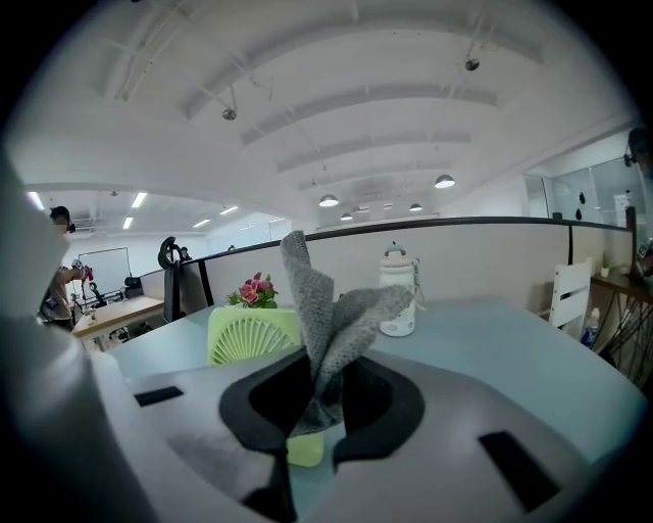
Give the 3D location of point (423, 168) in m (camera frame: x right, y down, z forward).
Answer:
(3.136, -3.131, 4.005)

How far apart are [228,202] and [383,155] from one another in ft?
13.518

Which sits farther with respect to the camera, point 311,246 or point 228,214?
point 228,214

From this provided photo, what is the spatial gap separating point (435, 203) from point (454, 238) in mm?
6414

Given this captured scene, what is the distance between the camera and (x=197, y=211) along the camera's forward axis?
4.264m

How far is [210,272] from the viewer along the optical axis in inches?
27.33

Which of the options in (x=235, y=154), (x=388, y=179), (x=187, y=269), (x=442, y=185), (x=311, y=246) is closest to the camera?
(x=311, y=246)

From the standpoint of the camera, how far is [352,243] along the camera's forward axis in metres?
0.471

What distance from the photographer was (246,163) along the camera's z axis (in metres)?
2.910

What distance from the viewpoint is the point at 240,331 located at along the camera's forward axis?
13.2 centimetres

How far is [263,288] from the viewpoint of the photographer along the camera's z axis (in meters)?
0.385

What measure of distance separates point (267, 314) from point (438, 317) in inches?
15.65

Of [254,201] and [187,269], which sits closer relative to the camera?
[187,269]

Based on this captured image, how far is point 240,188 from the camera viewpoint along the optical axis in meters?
2.913

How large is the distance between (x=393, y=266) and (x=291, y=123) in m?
3.546

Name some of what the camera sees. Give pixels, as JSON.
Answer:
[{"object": "grey cloth", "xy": [330, 316]}]

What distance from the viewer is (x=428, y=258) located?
410mm

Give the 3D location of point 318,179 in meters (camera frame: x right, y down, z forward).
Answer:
(-0.265, -2.764, 4.588)
